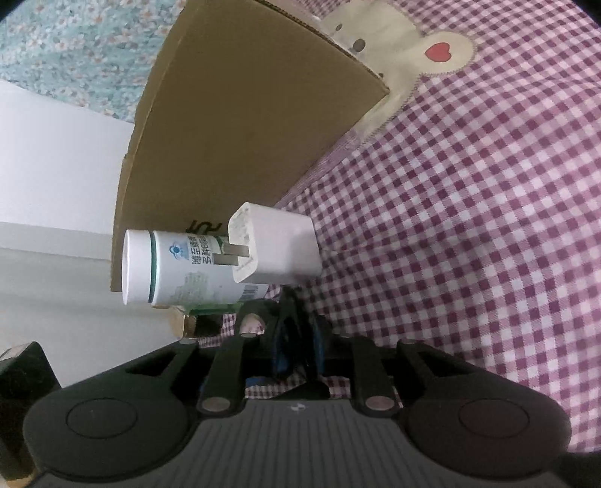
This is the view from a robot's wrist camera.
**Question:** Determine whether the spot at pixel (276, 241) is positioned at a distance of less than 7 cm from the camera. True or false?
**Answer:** False

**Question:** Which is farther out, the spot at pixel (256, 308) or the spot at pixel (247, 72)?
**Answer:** spot at pixel (256, 308)

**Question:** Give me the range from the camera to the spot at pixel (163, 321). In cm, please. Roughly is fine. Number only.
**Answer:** 109

